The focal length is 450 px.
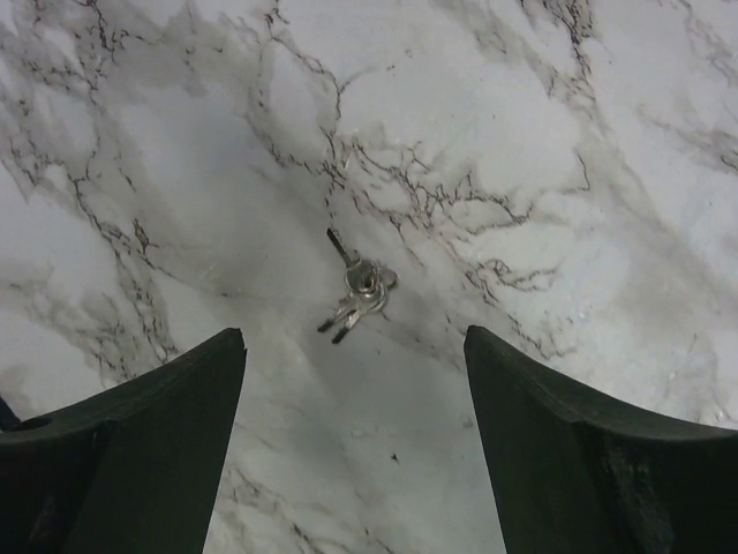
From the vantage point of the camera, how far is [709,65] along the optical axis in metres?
0.177

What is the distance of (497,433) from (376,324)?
0.088m

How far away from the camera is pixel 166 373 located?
0.105 m

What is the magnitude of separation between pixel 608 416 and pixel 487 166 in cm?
13.1

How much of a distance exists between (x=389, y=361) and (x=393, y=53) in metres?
0.131

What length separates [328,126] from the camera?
0.195 metres

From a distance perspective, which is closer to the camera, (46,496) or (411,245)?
(46,496)

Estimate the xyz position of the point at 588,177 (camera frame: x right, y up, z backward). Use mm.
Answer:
(87, 41, -180)

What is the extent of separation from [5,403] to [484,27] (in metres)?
0.274

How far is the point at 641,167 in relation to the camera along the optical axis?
17.8cm

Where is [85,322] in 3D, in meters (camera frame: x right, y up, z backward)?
(-0.131, -0.020, -0.205)

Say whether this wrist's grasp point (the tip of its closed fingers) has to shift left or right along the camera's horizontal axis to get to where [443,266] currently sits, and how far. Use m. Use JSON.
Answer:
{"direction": "right", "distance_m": 0.035}

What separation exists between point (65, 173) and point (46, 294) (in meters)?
0.057

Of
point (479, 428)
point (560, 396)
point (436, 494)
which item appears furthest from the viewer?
point (436, 494)

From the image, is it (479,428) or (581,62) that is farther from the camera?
(581,62)

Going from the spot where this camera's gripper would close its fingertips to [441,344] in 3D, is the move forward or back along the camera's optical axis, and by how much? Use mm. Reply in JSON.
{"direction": "forward", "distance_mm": 35}

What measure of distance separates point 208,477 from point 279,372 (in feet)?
0.272

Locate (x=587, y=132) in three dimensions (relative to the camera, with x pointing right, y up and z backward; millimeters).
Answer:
(87, 59, -181)

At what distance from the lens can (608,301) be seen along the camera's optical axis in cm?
17.7

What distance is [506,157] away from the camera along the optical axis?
185mm

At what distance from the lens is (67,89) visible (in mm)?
213

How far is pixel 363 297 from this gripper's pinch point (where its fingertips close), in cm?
4.2

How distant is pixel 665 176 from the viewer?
0.177 meters

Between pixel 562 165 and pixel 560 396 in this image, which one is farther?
pixel 562 165

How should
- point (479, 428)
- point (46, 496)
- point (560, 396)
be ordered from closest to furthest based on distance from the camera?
point (46, 496)
point (560, 396)
point (479, 428)

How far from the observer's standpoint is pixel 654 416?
77mm

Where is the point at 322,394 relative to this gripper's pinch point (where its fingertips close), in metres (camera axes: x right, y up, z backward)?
(-0.015, -0.028, -0.040)
